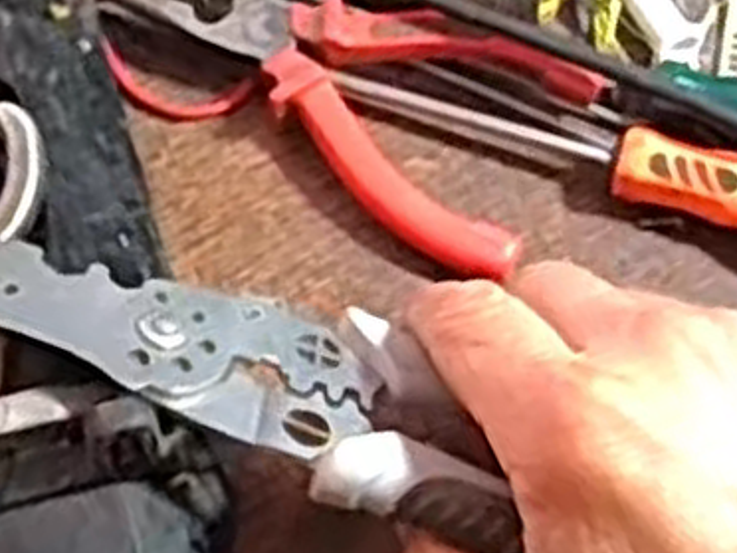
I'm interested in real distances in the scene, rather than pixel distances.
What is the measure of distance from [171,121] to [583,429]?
18.8 centimetres

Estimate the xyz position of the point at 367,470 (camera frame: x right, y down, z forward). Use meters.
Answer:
(0.000, 0.041, 0.313)

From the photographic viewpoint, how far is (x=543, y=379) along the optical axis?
11.59 inches

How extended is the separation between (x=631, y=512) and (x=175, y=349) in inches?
4.10

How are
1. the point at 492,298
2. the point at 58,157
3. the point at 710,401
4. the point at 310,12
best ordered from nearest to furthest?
the point at 710,401 → the point at 492,298 → the point at 58,157 → the point at 310,12

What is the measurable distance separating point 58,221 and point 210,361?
2.30 inches

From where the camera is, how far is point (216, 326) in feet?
1.090

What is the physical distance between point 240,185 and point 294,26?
4.7 cm

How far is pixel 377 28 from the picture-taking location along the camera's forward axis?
0.422m

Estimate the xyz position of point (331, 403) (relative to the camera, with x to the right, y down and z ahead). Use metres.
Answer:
(-0.008, 0.028, 0.331)

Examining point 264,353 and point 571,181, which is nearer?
point 264,353

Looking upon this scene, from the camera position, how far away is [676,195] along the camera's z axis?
0.409 m

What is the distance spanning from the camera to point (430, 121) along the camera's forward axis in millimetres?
430

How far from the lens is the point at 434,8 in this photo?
41.8cm

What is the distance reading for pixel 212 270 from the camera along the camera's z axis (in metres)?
0.411

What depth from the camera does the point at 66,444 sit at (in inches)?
12.64

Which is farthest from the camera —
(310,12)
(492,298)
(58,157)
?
(310,12)

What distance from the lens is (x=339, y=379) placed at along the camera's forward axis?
0.334m

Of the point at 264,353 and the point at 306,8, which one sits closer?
the point at 264,353

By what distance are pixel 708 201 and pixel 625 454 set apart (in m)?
0.138

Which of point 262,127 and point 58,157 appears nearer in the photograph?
point 58,157

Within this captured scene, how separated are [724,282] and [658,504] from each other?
0.467ft

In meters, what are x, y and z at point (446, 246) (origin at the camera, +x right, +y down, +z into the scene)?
(0.021, -0.008, 0.405)
